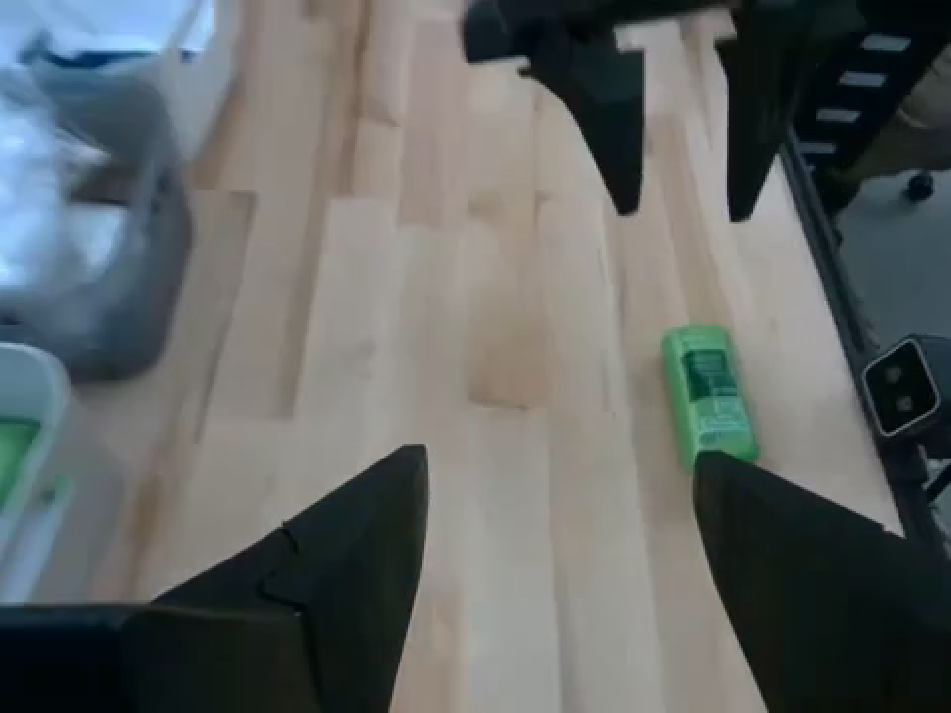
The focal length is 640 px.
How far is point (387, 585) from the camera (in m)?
0.081
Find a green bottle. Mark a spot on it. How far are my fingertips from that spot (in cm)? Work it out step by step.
Where the fingertips would meet: pixel (564, 475), depth ~ 11.0 cm
Green bottle: pixel (708, 405), depth ~ 33.0 cm
Forward = object depth - fingertip depth = 33.0 - 11.0 = 22.0 cm
Right of the fingertips ~ 9.4 cm
Down from the fingertips ~ 0.3 cm
Total distance = sqrt(forward**2 + right**2 + down**2) = sqrt(22.0**2 + 9.4**2 + 0.3**2) = 23.9 cm
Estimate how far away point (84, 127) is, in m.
0.336
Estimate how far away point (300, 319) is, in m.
0.357
